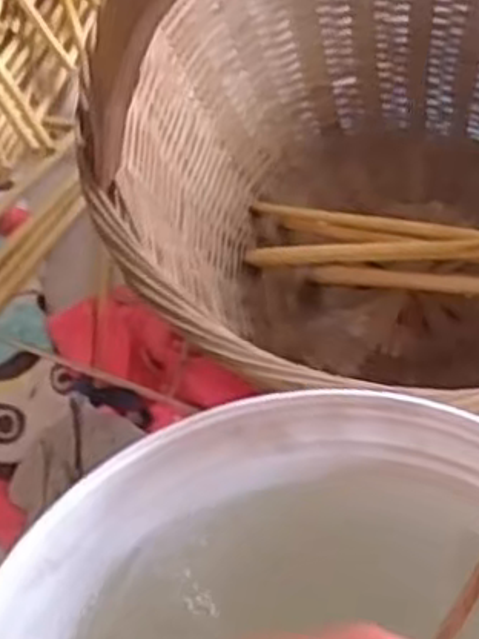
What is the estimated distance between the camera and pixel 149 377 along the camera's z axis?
0.804 m

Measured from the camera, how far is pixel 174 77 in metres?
0.743

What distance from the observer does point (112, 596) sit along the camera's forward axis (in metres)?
0.464

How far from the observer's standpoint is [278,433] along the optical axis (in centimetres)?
42.4

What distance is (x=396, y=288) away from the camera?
0.815 metres

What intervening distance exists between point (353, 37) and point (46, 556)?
0.564 m

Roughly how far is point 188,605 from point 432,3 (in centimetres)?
54.1

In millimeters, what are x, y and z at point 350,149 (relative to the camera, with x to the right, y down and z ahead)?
(98, -145, 869)

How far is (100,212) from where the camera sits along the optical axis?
601mm

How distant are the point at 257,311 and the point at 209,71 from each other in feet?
0.613

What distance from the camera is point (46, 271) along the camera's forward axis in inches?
34.61

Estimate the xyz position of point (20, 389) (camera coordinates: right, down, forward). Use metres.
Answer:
(-0.176, 0.059, 0.823)

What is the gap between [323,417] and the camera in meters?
0.417

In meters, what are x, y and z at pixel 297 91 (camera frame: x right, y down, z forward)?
(0.049, -0.186, 0.840)

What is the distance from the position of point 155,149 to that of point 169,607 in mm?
362

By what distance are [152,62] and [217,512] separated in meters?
0.358

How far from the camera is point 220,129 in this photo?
0.805 meters
